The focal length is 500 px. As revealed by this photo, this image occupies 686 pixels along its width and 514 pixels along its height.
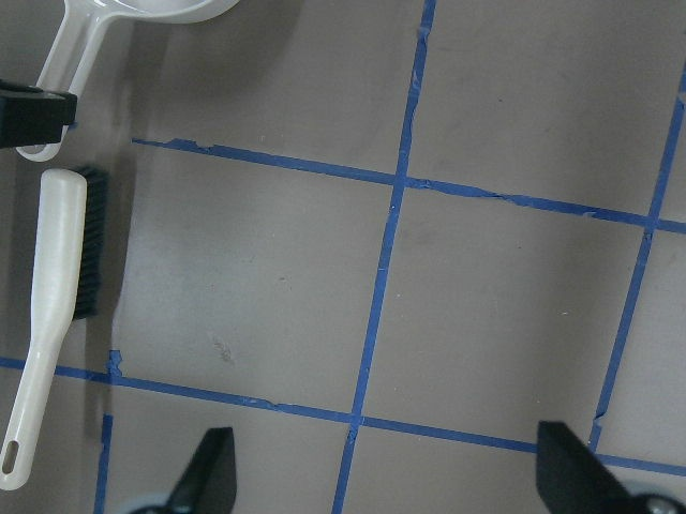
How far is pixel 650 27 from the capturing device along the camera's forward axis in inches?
17.13

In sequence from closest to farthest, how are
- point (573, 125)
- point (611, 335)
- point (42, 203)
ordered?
point (42, 203)
point (573, 125)
point (611, 335)

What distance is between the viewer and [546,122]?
45.0 centimetres

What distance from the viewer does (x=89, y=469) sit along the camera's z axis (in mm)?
513

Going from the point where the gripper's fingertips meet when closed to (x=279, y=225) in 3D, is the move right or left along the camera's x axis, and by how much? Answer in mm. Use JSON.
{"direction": "left", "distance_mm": 74}

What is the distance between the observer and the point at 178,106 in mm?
455

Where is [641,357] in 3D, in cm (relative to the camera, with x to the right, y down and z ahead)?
(28.8, 9.7, 48.3)

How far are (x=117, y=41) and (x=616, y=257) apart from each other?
50.0 centimetres

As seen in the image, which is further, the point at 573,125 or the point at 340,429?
the point at 340,429

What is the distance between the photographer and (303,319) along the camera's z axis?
1.587 feet

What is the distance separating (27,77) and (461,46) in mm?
395

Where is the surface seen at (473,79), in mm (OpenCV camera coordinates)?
(114, -159, 445)

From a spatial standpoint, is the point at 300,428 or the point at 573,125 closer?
the point at 573,125

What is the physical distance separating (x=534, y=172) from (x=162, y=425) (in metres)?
0.438

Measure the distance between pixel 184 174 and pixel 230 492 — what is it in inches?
14.69

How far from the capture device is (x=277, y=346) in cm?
48.8

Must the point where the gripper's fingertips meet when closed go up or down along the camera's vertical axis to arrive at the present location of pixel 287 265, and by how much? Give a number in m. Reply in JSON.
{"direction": "up", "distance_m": 0.050}

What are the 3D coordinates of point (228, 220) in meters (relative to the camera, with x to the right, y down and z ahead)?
(-0.110, -0.035, 0.470)

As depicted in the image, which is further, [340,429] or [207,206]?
[340,429]

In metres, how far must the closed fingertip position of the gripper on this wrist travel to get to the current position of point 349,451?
0.371

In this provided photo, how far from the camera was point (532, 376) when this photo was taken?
1.601ft

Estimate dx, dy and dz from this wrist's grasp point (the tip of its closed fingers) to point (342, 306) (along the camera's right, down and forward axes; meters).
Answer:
(-0.014, -0.010, 0.321)

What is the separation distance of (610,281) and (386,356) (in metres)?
0.224

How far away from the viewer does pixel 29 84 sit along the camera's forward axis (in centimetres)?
45.5

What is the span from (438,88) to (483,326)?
0.742 ft

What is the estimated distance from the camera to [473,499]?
0.510 m

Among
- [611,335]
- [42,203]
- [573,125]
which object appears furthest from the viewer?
[611,335]
